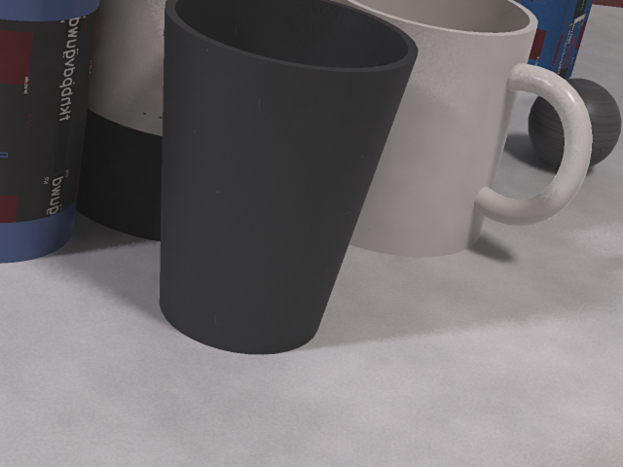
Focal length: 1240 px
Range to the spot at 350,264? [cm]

about 45.3 cm

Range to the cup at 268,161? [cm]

about 34.7 cm

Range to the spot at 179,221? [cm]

about 37.1 cm

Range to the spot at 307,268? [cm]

about 37.2 cm

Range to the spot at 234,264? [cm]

about 36.7 cm

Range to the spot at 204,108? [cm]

about 34.7 cm

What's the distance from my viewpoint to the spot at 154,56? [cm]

about 41.2 cm

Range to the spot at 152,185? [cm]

about 43.2 cm

